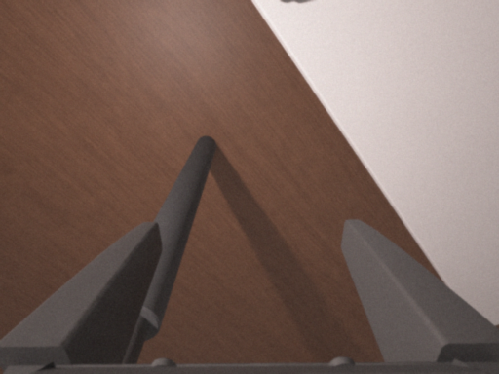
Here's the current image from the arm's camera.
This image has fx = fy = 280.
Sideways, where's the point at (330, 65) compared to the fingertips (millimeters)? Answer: right by 85mm
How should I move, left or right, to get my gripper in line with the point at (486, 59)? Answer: right
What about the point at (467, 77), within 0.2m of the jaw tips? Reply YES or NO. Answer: NO
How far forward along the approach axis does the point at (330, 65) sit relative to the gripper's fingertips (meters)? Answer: around 0.219m
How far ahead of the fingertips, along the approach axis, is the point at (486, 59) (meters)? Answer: around 0.221m
